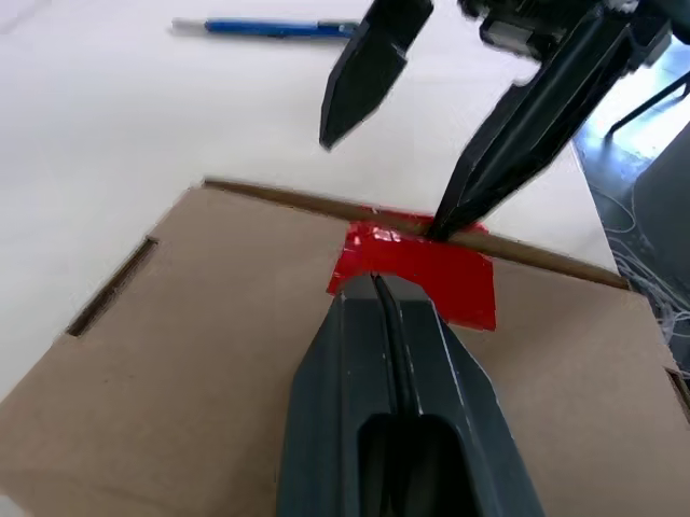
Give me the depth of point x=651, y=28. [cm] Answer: 11.2 cm
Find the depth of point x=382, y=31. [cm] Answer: 17.0 cm
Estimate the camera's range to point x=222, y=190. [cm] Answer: 13.3 cm
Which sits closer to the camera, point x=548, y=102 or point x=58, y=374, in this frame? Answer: point x=58, y=374
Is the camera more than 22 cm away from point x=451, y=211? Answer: nope
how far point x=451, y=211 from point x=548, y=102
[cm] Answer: 3.8 cm
